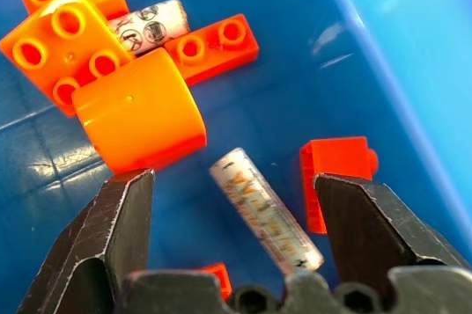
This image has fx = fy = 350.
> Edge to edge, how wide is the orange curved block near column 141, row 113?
3.1 centimetres.
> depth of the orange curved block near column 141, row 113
9.8 centimetres.
